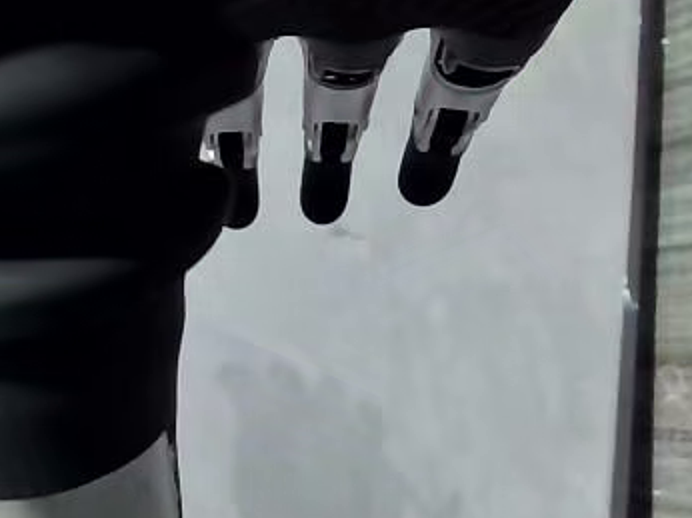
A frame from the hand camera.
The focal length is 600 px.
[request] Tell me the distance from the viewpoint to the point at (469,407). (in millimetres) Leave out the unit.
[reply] 428
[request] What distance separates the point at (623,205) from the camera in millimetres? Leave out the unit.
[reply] 654
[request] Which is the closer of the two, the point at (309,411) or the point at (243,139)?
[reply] point at (243,139)
